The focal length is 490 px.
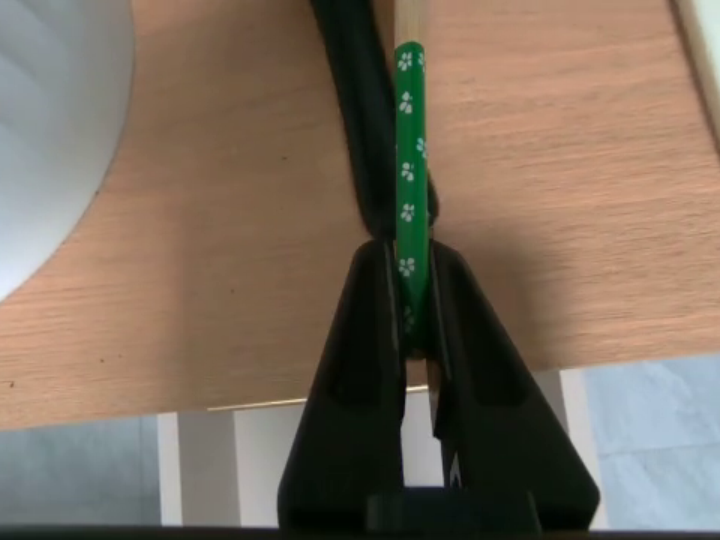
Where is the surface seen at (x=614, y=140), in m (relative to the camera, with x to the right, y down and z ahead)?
(0.083, -0.043, 0.157)

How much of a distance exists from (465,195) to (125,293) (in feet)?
0.39

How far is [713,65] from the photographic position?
6.20 inches

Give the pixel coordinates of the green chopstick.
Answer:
(408, 135)

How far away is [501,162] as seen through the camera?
159mm

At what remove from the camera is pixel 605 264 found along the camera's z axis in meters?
0.15

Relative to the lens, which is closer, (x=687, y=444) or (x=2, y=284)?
(x=2, y=284)

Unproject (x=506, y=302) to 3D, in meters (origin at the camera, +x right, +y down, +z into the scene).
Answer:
(0.047, 0.010, 0.154)

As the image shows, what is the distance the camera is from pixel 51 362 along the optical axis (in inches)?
6.50

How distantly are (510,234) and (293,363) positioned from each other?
81mm

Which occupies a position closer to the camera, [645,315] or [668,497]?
[645,315]

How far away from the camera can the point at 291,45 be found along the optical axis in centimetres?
17.7

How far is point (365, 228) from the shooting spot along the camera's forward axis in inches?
6.40

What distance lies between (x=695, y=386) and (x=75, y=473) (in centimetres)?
111.7

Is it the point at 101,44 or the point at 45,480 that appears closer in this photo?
the point at 101,44

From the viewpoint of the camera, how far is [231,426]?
545 millimetres

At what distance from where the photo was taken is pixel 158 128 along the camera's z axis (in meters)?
0.18

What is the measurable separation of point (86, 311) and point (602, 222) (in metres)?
0.17
